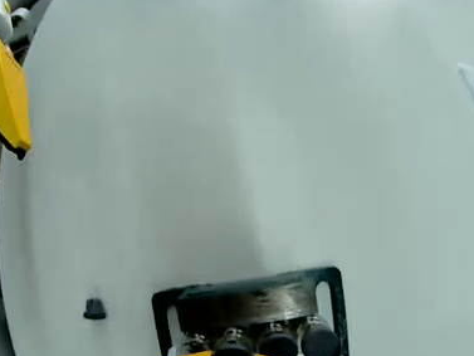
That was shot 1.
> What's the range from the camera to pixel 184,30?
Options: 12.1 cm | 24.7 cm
24.7 cm
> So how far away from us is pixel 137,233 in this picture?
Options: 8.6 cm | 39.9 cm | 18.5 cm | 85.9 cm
18.5 cm
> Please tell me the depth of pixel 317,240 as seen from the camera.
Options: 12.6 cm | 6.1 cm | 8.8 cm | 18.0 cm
18.0 cm
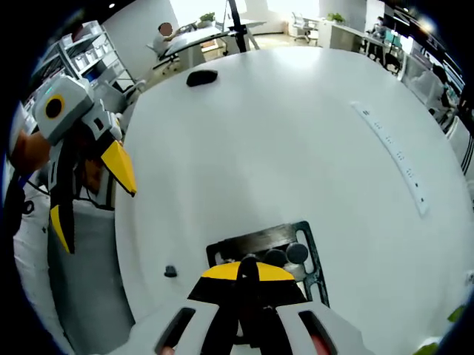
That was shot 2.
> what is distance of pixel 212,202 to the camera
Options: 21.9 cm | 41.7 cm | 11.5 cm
21.9 cm
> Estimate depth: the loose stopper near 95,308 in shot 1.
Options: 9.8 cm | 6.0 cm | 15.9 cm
15.9 cm
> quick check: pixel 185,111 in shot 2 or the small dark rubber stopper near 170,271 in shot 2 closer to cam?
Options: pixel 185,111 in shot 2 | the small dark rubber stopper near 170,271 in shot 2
the small dark rubber stopper near 170,271 in shot 2
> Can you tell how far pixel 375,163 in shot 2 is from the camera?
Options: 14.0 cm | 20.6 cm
20.6 cm
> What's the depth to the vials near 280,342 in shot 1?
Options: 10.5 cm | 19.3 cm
10.5 cm
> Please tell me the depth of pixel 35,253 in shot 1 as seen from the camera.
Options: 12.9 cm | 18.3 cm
18.3 cm
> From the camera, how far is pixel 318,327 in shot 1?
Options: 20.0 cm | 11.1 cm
11.1 cm
